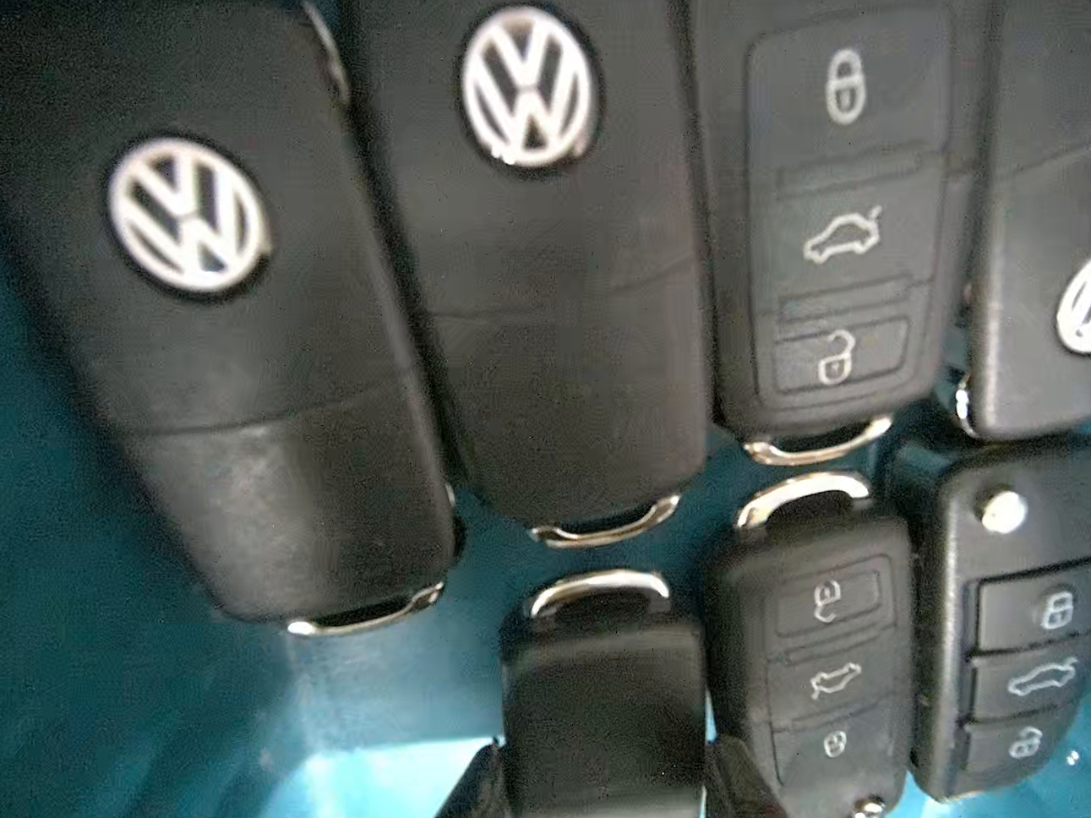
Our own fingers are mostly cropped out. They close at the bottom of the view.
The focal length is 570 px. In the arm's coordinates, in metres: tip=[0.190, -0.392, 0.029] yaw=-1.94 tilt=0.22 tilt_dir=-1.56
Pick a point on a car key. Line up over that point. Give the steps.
Car key: pixel (601, 790)
Where the gripper would land: (608, 781)
Error right in the picture ≈ -0.002 m
Error up in the picture ≈ 0.006 m
Picture right, in the arm's axes = (cos(yaw), sin(yaw)) = (cos(-1.94), sin(-1.94)) = (-0.361, -0.933)
Picture up, in the arm's axes = (-sin(yaw), cos(yaw)) = (0.933, -0.361)
Move = error right × picture right + error up × picture up = -0.002 × (-0.361, -0.933) + 0.006 × (0.933, -0.361) = (0.006, 0.000) m
New position = tip + move = (0.190, -0.392) + (0.006, 0.000) = (0.196, -0.392) m
Distance to move = √(0.006² + 0.000²) = 0.006 m
Lined up before moving (within 0.02 m)? 0.006 < 0.02, so yes
